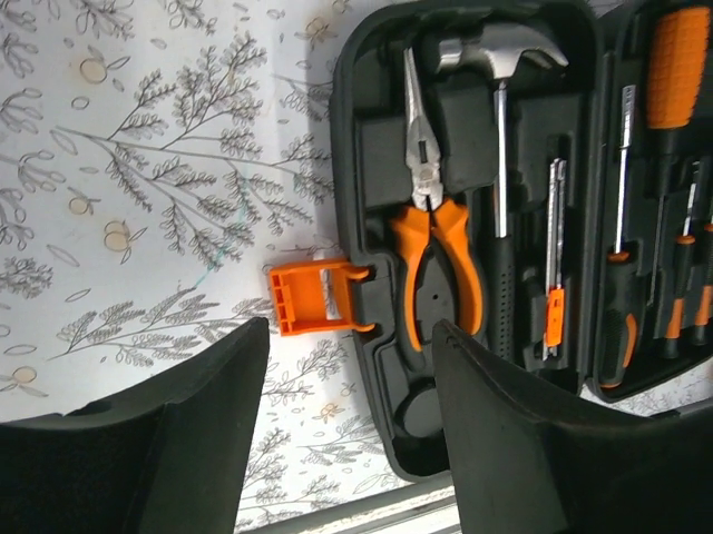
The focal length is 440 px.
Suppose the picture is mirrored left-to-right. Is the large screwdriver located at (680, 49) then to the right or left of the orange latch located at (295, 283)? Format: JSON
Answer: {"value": "left"}
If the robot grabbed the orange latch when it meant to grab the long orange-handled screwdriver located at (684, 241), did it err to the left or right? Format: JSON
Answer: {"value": "left"}
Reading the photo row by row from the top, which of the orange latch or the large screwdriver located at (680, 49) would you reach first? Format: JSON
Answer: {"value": "the large screwdriver"}
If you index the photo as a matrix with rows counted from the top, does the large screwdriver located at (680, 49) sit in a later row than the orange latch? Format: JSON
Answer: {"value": "no"}
